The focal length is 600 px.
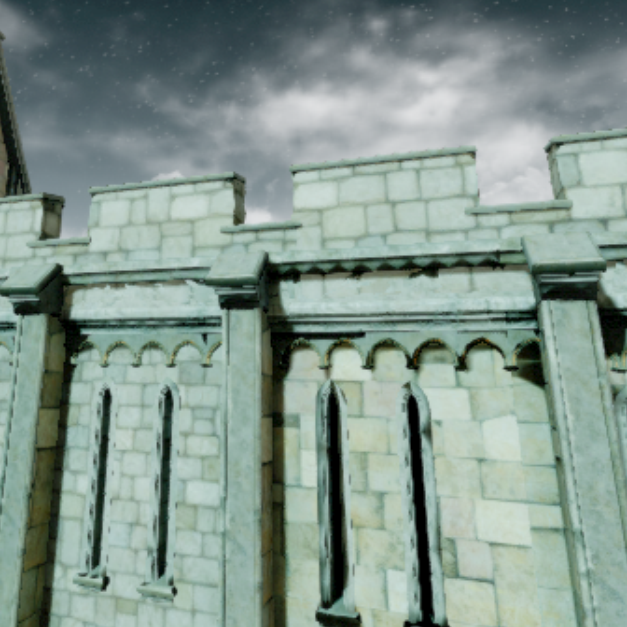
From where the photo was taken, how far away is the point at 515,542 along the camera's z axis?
7.41 m

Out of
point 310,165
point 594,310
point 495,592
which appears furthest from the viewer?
point 310,165

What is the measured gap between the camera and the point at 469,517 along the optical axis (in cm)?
752

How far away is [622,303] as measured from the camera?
7.20 meters

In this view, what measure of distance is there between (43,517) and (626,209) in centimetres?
828

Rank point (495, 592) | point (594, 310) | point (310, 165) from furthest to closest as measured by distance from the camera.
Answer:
point (310, 165), point (495, 592), point (594, 310)

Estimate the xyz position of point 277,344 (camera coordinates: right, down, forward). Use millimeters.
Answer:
(-535, 356, 8081)

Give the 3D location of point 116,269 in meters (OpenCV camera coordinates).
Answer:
(-2.86, -0.64, 8.30)

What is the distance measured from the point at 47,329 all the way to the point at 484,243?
593cm

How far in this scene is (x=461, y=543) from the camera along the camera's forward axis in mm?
7502

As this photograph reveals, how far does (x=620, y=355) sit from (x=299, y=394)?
3.58 metres

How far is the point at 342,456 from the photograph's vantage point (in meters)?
7.80

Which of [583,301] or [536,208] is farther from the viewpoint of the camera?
[536,208]

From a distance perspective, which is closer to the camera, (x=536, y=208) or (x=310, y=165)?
(x=536, y=208)

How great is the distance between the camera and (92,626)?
26.7ft

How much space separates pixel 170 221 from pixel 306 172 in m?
2.10

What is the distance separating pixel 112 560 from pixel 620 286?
7014 millimetres

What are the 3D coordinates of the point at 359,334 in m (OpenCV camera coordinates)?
(0.51, 0.21, 7.90)

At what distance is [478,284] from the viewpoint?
24.7ft

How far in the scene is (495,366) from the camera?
7635 mm

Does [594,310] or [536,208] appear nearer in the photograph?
[594,310]

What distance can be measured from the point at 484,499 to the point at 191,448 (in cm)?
352

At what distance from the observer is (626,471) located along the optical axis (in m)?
7.27
